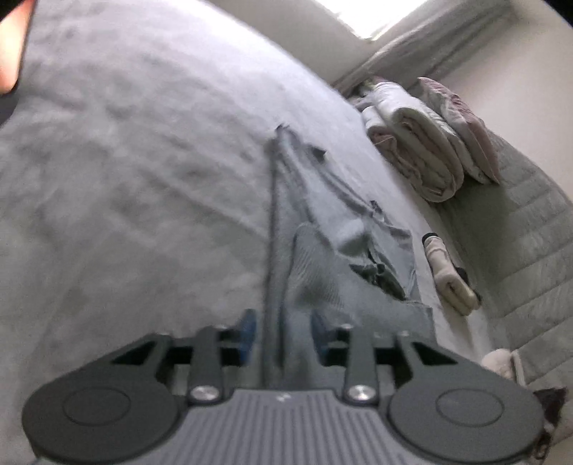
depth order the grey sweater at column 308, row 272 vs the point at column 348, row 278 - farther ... point at column 348, row 278
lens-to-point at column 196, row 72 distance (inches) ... 13
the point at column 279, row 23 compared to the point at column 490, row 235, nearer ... point at column 490, row 235
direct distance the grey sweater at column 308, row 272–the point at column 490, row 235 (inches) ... 41
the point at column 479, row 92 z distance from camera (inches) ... 53
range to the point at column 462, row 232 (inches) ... 37
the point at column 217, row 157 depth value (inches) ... 9
